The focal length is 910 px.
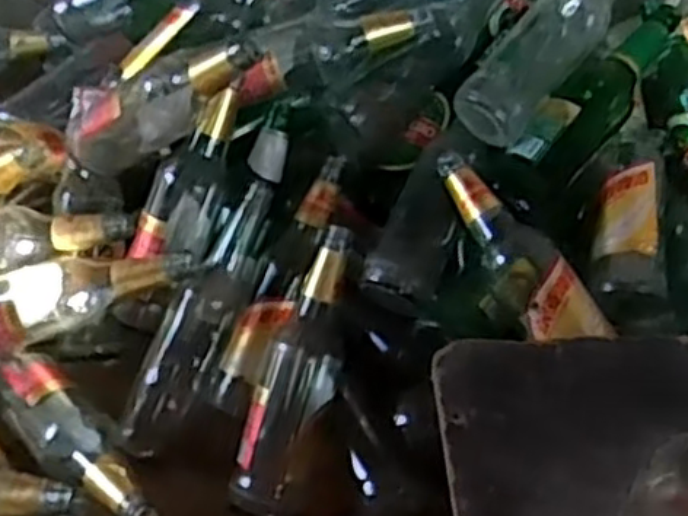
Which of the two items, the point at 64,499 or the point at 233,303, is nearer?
the point at 64,499

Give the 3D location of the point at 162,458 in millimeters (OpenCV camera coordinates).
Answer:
(-166, 184, 853)

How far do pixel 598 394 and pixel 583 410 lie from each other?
0.060 ft

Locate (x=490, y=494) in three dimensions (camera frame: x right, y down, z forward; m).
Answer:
(0.102, 0.164, 0.630)

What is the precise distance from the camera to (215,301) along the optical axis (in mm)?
853

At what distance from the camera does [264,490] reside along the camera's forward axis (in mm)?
815

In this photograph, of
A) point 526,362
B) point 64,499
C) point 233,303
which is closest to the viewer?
point 526,362

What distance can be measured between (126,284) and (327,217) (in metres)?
0.199

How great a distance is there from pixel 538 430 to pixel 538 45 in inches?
16.67

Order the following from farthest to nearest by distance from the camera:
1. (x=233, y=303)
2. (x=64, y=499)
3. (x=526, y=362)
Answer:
(x=233, y=303)
(x=64, y=499)
(x=526, y=362)

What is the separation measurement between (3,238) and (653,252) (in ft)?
2.008

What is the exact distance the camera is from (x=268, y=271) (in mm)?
895

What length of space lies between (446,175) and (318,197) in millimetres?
146

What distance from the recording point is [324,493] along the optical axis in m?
0.843

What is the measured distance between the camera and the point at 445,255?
85.2cm

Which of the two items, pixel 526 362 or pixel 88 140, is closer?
pixel 526 362

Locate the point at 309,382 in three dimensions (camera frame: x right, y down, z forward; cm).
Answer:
(-3.1, 11.4, 84.2)

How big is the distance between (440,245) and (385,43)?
0.209m

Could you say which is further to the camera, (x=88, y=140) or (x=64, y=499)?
(x=88, y=140)

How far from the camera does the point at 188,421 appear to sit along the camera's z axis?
34.16 inches

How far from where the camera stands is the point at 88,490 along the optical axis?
2.536 feet

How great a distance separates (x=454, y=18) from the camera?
3.199 ft

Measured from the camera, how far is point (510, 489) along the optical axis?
2.085 feet
